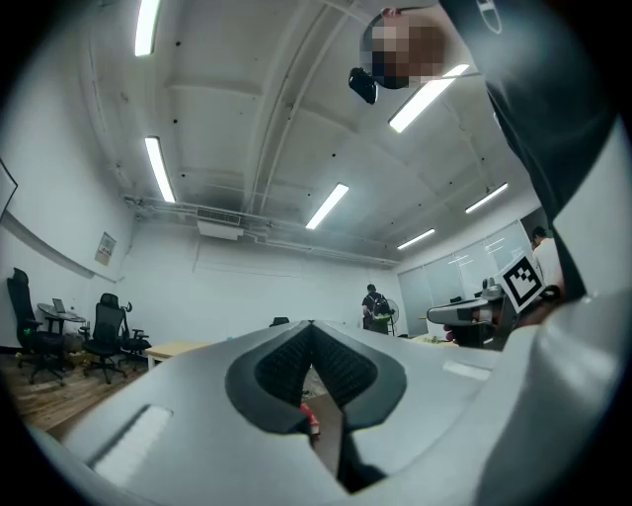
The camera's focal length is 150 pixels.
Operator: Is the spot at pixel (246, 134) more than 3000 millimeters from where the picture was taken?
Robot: No.
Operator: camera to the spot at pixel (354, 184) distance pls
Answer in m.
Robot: Roughly 3.075 meters from the viewpoint.
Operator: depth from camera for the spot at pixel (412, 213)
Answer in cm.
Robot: Roughly 414.0 centimeters.
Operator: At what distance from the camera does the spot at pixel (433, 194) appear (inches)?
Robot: 129.6 inches.
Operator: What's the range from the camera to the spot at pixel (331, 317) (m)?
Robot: Approximately 3.764 meters.
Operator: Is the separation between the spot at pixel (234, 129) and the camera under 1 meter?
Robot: No.
